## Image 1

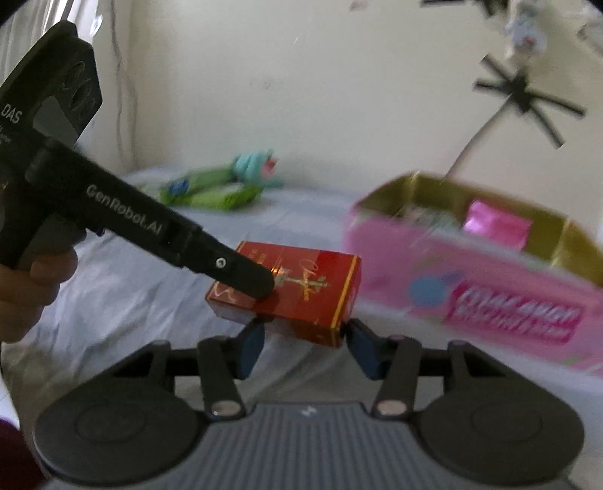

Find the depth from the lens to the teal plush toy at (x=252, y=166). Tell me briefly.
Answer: Looks like 48.4 cm.
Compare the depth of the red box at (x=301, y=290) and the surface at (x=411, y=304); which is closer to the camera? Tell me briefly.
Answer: Looks like the red box at (x=301, y=290).
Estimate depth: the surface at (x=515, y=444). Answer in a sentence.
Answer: The depth is 3.6 cm.
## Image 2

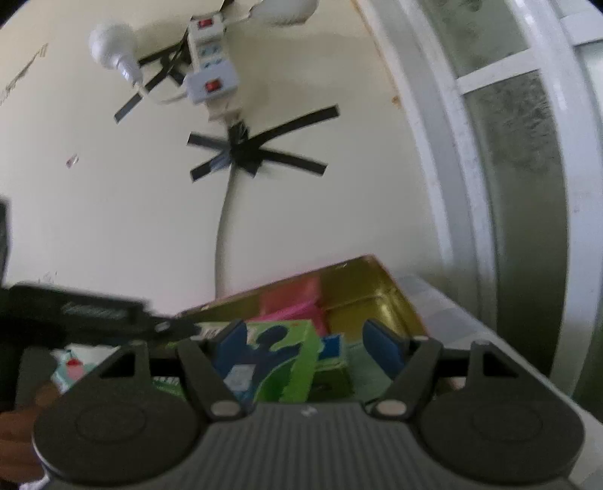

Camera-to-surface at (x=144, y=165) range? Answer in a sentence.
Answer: That's 39.4 cm.
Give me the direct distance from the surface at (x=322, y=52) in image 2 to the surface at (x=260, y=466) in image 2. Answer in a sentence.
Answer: They're about 49.4 cm apart.
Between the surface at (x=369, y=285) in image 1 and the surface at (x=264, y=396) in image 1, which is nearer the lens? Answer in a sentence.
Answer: Pretty sure it's the surface at (x=264, y=396) in image 1.
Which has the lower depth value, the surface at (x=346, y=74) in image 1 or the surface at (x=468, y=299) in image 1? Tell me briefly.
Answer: The surface at (x=468, y=299) in image 1, it seems.
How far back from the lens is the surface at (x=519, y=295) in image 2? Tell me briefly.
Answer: Estimated at 33.0 cm.
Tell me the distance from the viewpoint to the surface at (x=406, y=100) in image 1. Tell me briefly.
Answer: Somewhere near 42.4 cm.
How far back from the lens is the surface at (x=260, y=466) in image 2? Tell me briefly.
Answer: 4.0 cm.
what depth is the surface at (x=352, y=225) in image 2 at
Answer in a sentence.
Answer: Its depth is about 44.8 cm.
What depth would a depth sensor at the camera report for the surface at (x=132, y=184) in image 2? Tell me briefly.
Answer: Estimated at 40.2 cm.
